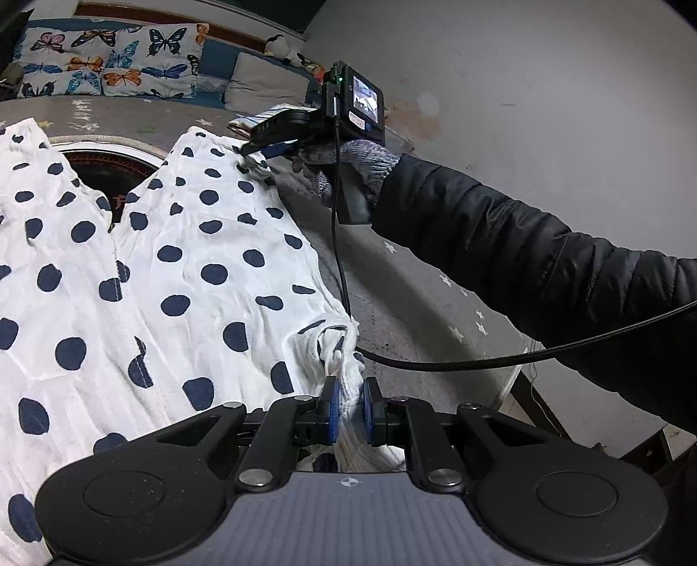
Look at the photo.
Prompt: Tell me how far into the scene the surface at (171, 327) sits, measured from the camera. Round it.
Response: 0.18 metres.

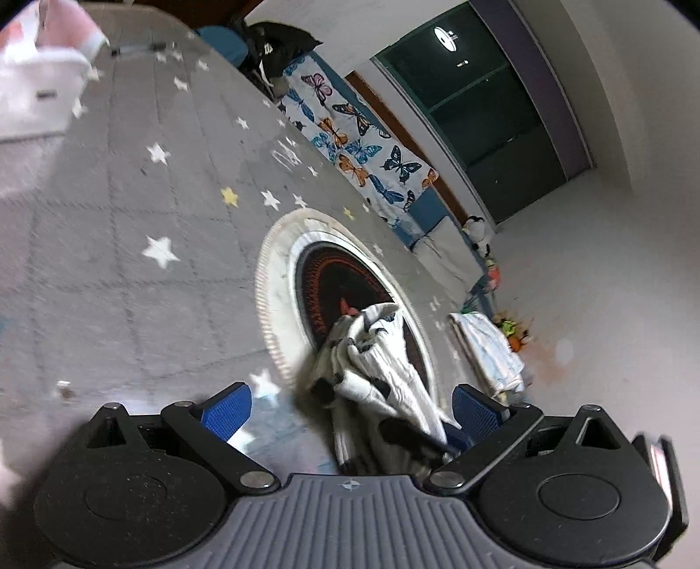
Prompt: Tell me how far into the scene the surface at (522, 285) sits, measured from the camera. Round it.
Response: 2.46 metres.

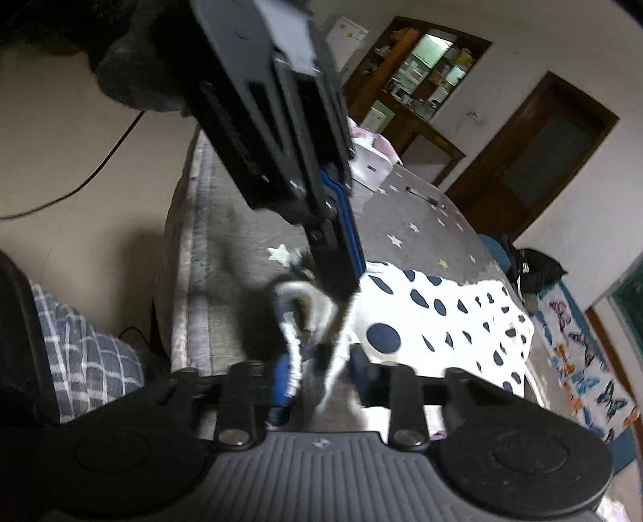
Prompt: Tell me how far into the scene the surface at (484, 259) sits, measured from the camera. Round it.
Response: 0.62 metres.

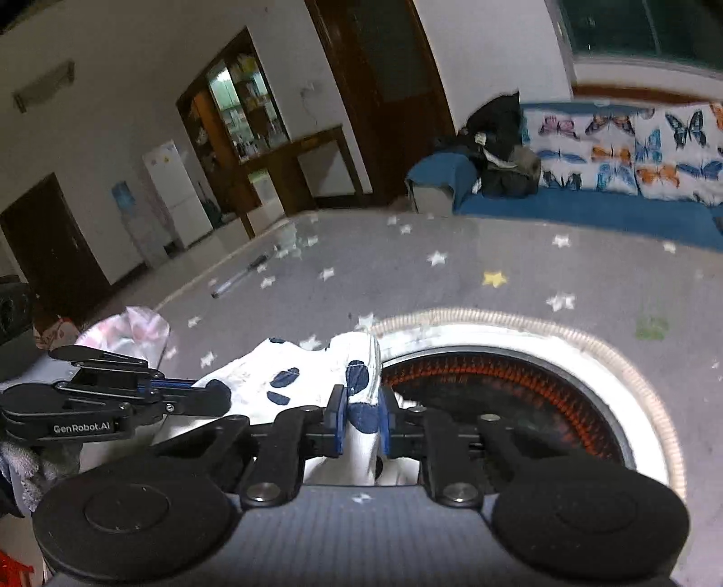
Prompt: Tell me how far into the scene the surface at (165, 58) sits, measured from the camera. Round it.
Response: 2.94 metres.

